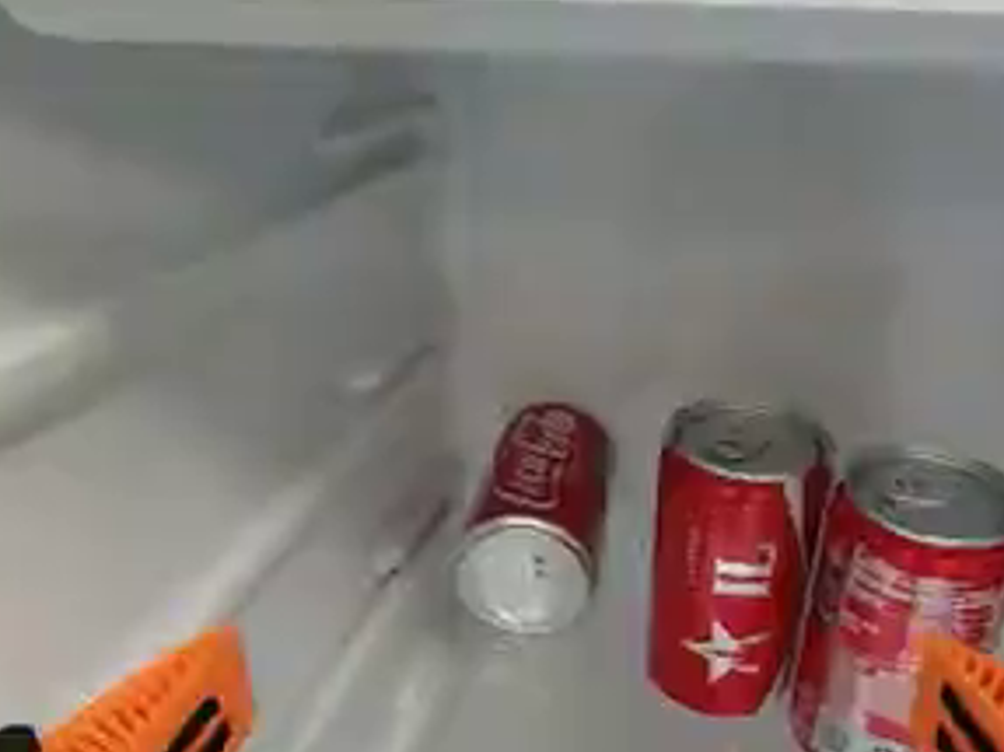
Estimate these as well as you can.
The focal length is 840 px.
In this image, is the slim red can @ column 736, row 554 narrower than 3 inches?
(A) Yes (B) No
A
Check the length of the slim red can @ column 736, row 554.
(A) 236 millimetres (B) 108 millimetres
B
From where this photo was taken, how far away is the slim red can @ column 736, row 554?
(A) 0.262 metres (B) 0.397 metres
A
